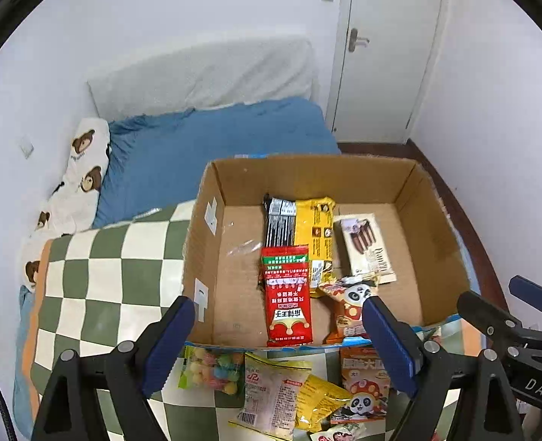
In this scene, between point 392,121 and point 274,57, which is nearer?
point 274,57

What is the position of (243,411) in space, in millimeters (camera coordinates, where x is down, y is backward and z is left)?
(227, -207, 35)

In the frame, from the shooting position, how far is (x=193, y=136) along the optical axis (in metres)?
1.146

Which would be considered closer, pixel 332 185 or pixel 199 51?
pixel 332 185

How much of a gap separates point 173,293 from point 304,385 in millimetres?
222

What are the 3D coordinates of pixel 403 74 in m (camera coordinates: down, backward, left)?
(-1.162, -1.341, -1.017)

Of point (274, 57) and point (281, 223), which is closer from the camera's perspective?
point (281, 223)

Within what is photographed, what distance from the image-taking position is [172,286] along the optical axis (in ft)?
1.018

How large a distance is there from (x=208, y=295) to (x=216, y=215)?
0.124 m

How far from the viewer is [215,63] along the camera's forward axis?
1.161 metres

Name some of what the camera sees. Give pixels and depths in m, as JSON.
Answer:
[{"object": "checkered blanket", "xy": [97, 271], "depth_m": 0.307}]

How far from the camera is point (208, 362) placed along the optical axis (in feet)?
0.822

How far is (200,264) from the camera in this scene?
27.5 cm

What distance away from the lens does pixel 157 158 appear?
41.27 inches

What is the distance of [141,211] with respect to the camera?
33.98 inches

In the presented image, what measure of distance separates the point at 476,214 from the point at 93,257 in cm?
205.8

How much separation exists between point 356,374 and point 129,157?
4.331ft

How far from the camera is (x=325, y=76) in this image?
1.380 metres
